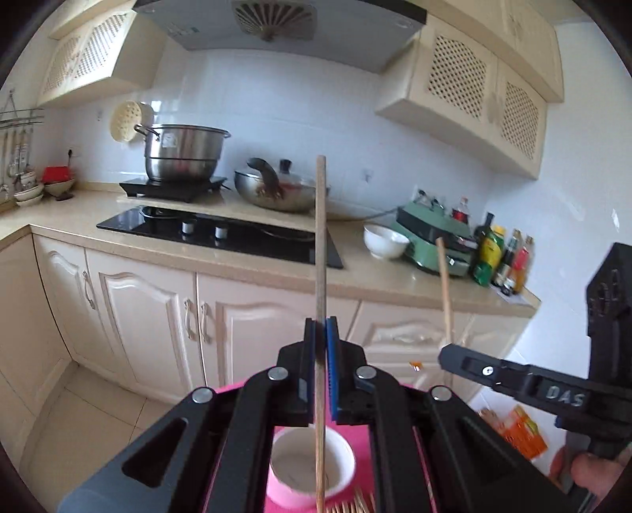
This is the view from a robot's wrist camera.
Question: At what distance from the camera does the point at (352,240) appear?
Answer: 85.9 cm.

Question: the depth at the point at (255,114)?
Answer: 84.9 cm.

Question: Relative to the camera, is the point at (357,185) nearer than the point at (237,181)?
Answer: No.

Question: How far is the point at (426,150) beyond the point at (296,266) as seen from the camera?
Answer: 38.4 cm.

